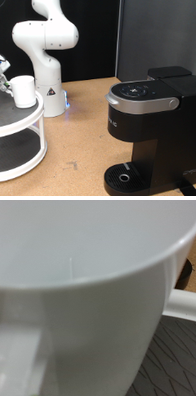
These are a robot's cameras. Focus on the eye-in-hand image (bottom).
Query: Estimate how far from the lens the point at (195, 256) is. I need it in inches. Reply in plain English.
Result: In camera coordinates, the point at (195, 256) has a depth of 21.5 inches.
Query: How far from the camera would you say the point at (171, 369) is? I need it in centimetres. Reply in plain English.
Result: Looking through the camera, the point at (171, 369) is about 13.3 centimetres away.
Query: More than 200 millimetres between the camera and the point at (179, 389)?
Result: No
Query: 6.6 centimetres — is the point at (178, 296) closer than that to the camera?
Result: No
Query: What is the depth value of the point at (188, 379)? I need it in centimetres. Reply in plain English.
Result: The estimated depth of the point at (188, 379) from the camera is 12.9 centimetres.
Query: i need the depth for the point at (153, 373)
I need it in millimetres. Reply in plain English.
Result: The point at (153, 373) has a depth from the camera of 130 millimetres.
